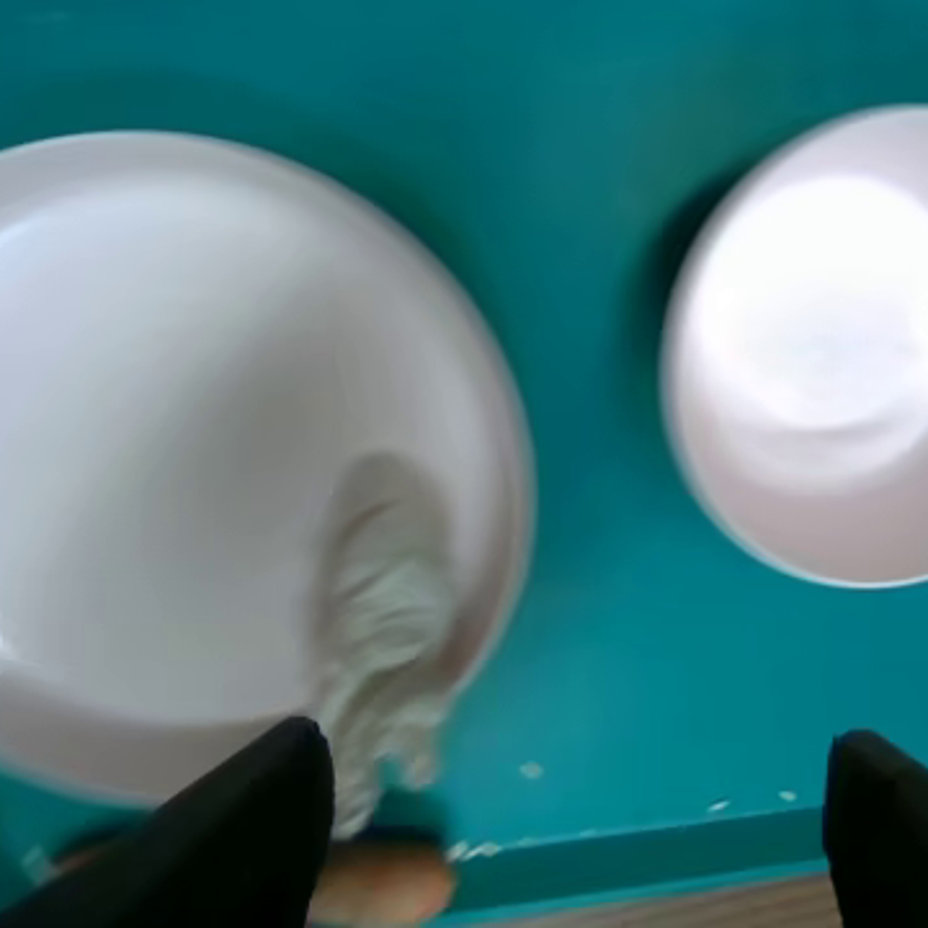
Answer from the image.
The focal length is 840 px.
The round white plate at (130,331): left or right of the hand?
Left.
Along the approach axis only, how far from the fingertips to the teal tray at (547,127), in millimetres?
175mm.
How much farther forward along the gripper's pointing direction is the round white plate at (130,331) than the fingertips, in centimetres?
14.7cm.
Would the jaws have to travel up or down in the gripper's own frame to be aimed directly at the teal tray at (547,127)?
Up.
